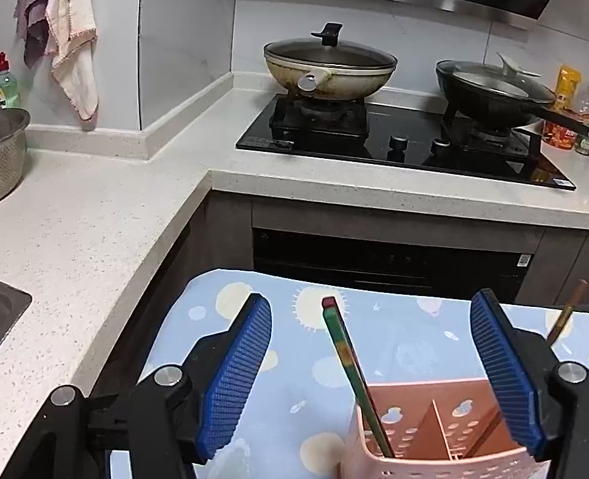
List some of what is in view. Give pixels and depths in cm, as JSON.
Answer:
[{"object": "counter", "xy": [167, 178], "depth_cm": 64.3}, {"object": "green chopstick", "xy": [355, 368], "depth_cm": 21.5}]

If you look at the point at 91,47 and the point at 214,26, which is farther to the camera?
the point at 214,26

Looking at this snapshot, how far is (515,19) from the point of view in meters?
0.861

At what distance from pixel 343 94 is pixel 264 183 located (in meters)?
0.289

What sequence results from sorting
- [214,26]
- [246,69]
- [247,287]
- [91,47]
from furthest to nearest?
[246,69] > [214,26] > [91,47] > [247,287]

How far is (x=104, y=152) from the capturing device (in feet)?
2.275

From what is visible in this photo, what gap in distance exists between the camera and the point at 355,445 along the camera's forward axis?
8.92 inches

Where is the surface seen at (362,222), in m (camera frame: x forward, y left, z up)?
(0.713, -0.124, 0.031)

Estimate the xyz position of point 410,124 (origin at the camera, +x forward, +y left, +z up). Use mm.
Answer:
(965, -304, 304)

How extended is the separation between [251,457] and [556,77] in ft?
4.320

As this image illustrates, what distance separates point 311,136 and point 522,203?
46.4cm

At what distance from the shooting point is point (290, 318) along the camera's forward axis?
0.475 metres

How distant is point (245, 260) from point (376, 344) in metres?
0.419

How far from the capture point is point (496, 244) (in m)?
0.704

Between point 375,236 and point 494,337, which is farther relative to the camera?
point 375,236

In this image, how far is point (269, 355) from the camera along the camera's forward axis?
43.3 centimetres

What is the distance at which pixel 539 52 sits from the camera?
945mm

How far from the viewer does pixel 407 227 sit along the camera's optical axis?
2.319 feet
